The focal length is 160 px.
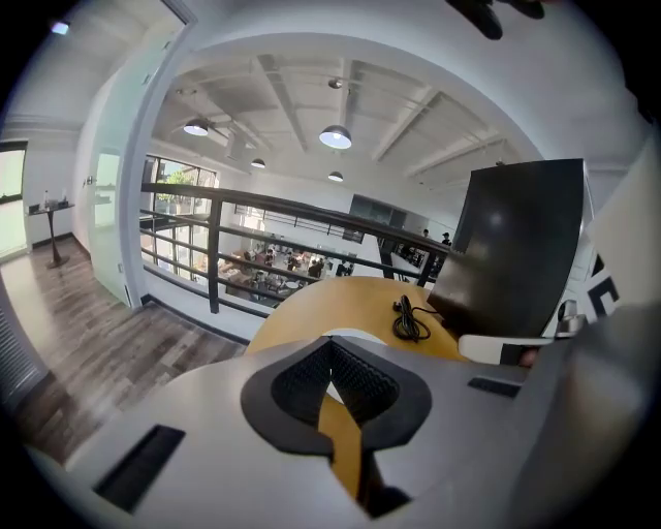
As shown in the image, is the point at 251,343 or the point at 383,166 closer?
the point at 251,343

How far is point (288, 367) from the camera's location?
2.60 inches

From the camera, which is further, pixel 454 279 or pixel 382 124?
pixel 382 124

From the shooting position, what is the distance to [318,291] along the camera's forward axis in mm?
423

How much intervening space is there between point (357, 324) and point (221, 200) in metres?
0.935

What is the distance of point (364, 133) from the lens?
3.366 metres

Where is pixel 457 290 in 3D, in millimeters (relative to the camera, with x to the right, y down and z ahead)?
(354, 80, 353)

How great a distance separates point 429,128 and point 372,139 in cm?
155.3

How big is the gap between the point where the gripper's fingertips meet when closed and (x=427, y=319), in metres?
0.426

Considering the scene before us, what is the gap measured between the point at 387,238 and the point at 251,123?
495.4 centimetres

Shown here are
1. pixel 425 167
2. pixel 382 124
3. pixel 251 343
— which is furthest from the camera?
pixel 425 167

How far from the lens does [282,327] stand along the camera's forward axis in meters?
0.263

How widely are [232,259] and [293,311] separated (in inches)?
31.51

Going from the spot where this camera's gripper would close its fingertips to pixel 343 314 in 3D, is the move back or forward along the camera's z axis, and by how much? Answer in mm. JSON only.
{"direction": "forward", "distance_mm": 241}

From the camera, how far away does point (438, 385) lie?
0.044 metres

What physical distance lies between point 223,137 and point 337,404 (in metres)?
4.928

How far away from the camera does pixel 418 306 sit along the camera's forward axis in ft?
1.546

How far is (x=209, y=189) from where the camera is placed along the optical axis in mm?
741

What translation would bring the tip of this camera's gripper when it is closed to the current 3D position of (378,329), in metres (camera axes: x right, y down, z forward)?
(0.107, 0.099, 0.218)

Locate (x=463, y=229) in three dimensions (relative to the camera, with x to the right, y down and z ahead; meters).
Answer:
(0.390, -0.091, 0.363)

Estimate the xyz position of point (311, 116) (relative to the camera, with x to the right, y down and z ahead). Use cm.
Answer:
(-37.6, -347.8, 294.8)

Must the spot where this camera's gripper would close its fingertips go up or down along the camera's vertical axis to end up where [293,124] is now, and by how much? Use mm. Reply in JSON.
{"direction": "up", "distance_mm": 3557}

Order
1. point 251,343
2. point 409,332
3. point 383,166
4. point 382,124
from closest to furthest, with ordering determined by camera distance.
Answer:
point 251,343 < point 409,332 < point 382,124 < point 383,166

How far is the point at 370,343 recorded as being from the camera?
0.090 metres

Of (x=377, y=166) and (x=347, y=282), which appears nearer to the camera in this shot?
(x=347, y=282)

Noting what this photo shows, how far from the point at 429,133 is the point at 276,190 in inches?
193.61

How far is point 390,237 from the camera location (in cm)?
77.3
